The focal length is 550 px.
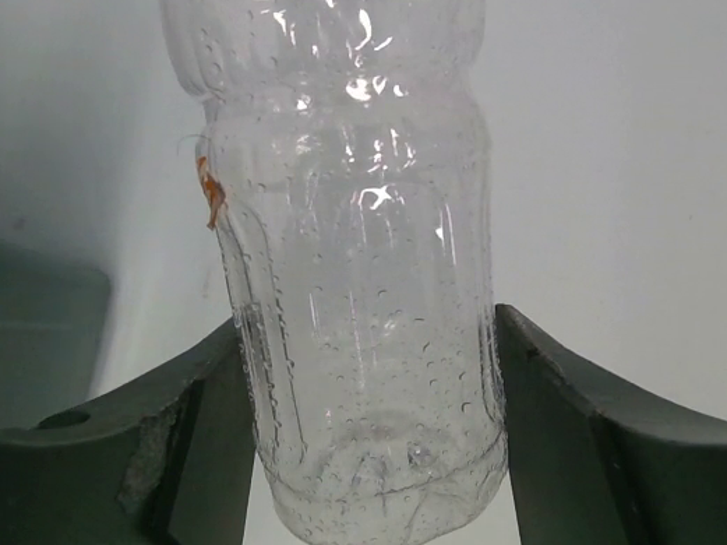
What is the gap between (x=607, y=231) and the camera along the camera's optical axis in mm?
419

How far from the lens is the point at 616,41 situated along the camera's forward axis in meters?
0.433

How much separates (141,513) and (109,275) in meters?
0.358

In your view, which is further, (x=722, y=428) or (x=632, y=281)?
(x=632, y=281)

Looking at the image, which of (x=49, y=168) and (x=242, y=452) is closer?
(x=242, y=452)

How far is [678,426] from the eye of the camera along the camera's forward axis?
6.8 centimetres

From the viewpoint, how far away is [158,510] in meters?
0.078

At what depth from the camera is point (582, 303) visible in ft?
1.354

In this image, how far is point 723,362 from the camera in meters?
0.415

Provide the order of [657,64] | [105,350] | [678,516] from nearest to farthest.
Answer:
[678,516] → [105,350] → [657,64]

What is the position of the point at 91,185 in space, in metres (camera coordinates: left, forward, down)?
(0.197, 0.401, -0.064)

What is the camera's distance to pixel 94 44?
41.0cm

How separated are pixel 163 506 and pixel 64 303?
0.359 m

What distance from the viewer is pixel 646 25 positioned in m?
0.435

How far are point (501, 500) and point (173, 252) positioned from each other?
0.983ft

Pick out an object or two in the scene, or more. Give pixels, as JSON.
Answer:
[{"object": "clear plastic bottle", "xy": [357, 221]}]

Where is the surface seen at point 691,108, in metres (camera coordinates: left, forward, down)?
(-0.271, 0.431, -0.136)

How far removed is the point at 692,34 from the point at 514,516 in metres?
0.416
